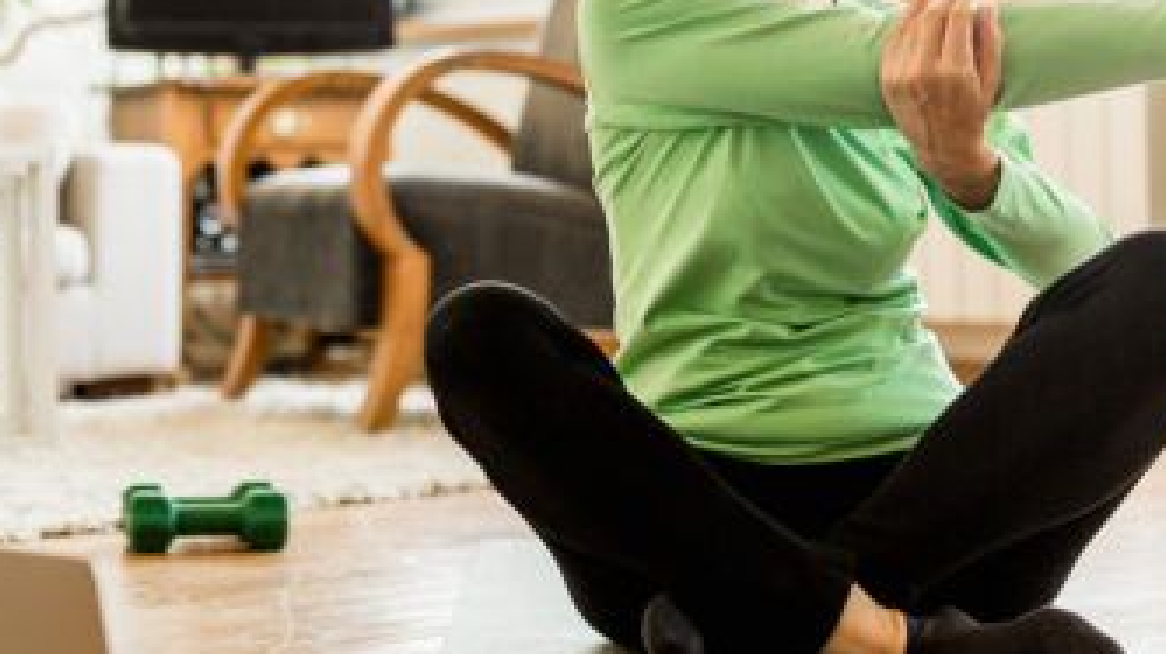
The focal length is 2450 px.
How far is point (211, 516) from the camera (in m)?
2.69
